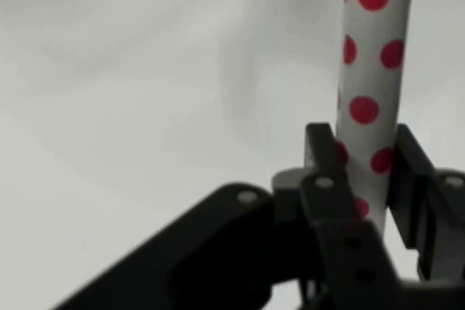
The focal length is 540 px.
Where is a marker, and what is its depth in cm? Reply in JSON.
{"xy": [373, 77], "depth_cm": 13.9}
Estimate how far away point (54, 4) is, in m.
0.28
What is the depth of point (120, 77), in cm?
30.0
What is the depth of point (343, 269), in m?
0.09
